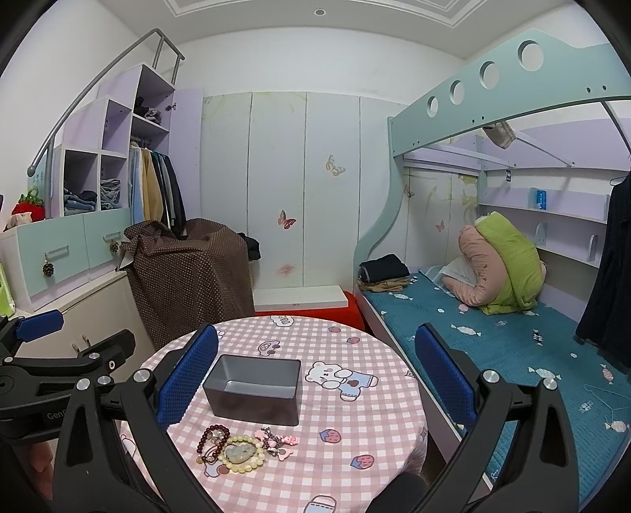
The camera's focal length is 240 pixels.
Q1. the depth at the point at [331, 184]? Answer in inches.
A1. Around 65.5 inches.

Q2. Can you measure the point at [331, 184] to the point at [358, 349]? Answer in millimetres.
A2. Roughly 1353 millimetres in a straight line.

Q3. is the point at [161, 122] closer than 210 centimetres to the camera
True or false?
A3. true

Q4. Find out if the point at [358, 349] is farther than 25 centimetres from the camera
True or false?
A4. true

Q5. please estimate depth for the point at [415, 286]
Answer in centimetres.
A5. Its depth is about 160.7 centimetres.

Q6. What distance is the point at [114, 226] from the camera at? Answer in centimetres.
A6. 88.5 centimetres, roughly.

